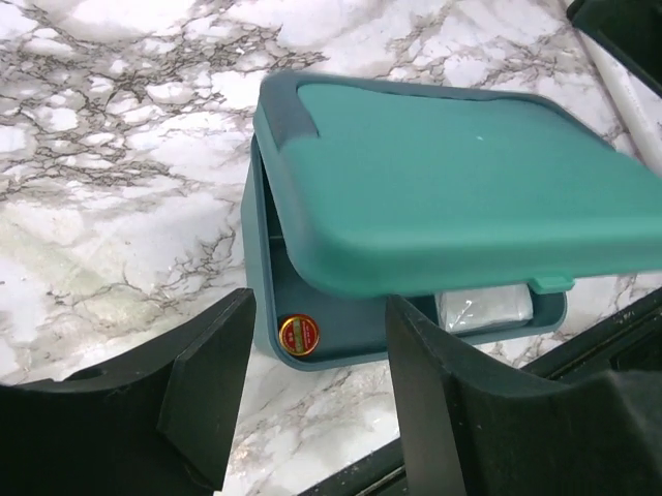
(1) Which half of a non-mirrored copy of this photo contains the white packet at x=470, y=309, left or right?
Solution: right
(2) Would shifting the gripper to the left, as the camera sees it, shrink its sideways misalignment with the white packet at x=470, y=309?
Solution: no
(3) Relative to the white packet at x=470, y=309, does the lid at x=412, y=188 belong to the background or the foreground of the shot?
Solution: the foreground
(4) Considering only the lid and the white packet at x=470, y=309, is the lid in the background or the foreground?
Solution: the foreground
